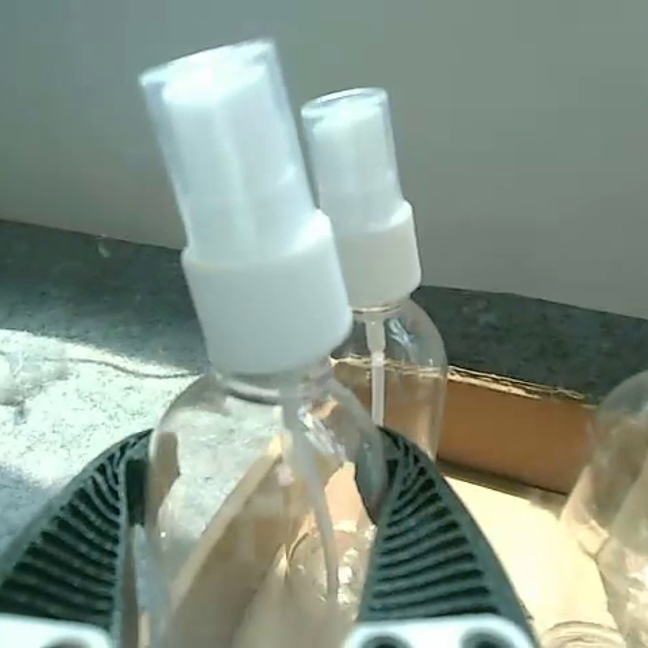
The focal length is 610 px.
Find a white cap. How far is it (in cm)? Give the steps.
Location: (350, 134)
Opposite edges: (340, 91), (387, 302)
Span in the image = √((387 - 340)² + (302 - 91)²) = 216 px
Real span ≈ 4.4 cm
Distance from the camera = focal length · real span / span in the image = 610 · 4.4 / 216 = 12.4 cm
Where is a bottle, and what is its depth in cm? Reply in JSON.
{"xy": [392, 361], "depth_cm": 14.2}
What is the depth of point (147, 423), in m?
0.261
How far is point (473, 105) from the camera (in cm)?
30.2
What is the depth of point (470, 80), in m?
0.296
